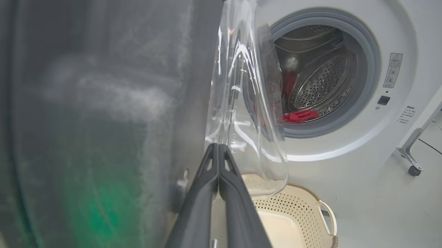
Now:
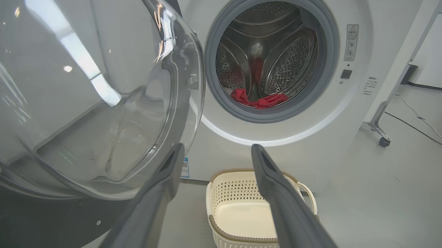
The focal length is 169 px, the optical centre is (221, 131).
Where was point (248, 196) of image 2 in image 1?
[267, 206]
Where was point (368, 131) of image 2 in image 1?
[398, 157]
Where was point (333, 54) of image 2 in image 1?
[373, 80]
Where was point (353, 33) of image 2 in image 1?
[396, 61]
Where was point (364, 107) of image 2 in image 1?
[399, 134]
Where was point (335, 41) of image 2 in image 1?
[376, 67]
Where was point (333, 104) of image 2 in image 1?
[366, 127]
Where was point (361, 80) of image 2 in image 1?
[398, 108]
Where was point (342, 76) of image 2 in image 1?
[379, 102]
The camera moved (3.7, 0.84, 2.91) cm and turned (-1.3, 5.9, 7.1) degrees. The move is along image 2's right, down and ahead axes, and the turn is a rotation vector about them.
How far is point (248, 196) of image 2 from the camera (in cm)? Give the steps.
Match in image 1: (267, 206)
Lens distortion: small
With the camera's turn undone = (267, 206) rotated by (1.3, -5.9, -7.1) degrees = (257, 195)
Parallax in x = 257 − 248 = 9 px, too small to triangulate
Estimated depth ≈ 60.7 cm
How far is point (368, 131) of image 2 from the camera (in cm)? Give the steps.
Match in image 1: (398, 157)
Lens distortion: too large to triangulate
Estimated depth ≈ 115.1 cm
